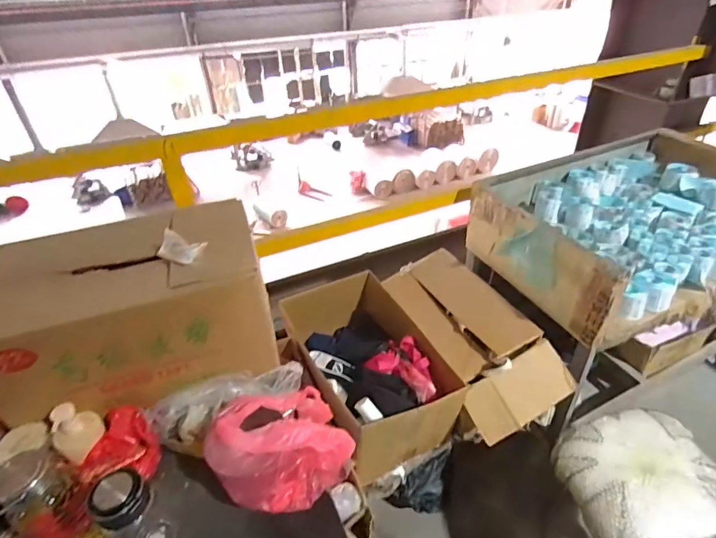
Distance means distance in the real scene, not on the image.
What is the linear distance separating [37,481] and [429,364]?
2.796 ft

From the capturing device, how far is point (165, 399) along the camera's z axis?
883 mm

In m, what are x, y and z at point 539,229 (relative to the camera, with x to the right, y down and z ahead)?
(0.518, -0.112, 1.206)

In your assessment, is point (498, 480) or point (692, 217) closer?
point (692, 217)

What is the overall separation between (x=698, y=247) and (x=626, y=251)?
0.219 m

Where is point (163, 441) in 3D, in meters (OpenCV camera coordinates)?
(-0.369, 0.328, 0.851)

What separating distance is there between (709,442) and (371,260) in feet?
5.570

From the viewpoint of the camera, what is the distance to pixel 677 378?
5.462 feet

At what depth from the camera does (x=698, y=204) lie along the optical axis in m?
1.536

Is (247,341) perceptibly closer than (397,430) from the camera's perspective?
Yes

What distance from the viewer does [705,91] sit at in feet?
5.729

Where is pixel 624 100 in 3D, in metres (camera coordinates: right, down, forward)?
(1.287, -0.812, 2.012)

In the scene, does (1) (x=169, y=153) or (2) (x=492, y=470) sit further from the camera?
(2) (x=492, y=470)

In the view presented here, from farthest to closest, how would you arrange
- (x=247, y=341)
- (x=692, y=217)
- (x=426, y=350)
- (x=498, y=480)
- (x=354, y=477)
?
1. (x=498, y=480)
2. (x=692, y=217)
3. (x=426, y=350)
4. (x=354, y=477)
5. (x=247, y=341)

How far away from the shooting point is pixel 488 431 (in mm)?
1137

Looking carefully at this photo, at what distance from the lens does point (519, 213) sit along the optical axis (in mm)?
1272

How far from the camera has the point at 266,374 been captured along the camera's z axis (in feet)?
3.172

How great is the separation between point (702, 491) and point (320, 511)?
0.911 metres

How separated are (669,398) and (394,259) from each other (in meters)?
1.399

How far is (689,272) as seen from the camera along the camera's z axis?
127.7cm

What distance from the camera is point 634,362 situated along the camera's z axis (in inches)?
63.25

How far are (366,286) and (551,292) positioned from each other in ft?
1.853

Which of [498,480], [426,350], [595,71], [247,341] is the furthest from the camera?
[595,71]
